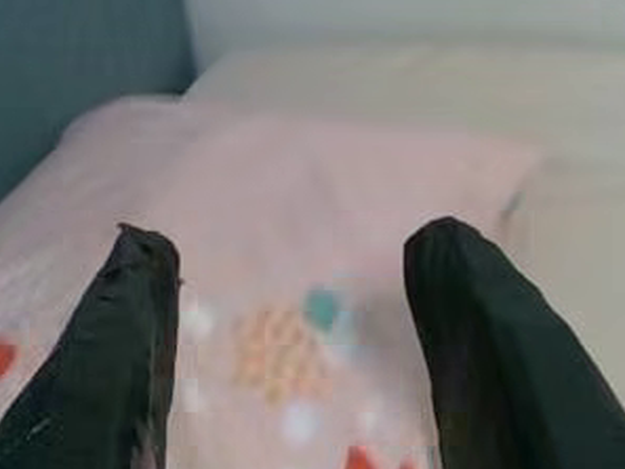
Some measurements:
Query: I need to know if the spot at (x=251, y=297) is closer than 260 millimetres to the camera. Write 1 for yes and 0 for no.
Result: 0
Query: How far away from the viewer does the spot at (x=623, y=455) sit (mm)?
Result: ~72 millimetres.
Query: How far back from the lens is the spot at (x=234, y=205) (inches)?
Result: ~20.8 inches.
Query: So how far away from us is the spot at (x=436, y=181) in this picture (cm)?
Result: ~60.4 centimetres.
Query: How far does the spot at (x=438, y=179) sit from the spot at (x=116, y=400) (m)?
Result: ~0.548 metres.
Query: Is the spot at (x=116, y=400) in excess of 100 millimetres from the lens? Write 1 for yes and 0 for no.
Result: 0
